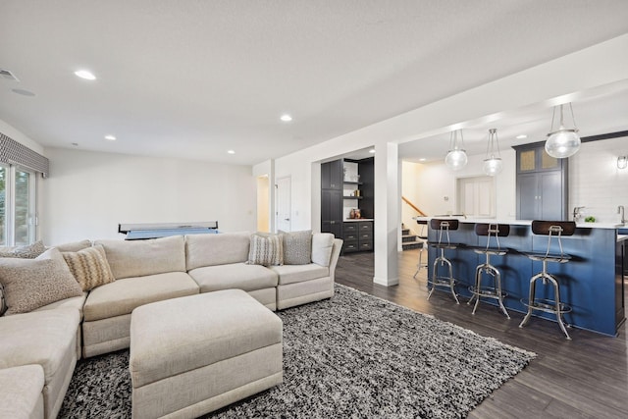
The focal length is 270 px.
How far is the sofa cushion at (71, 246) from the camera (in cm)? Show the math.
Edges: (58, 249), (91, 243)
Physical size: about 32.5 cm
Size in the image = sqrt((91 - 58)^2 + (249 - 243)^2) = 34 px
Depth = focal length * physical size / size in the image = 270 * 32.5 / 34 = 258.1 cm
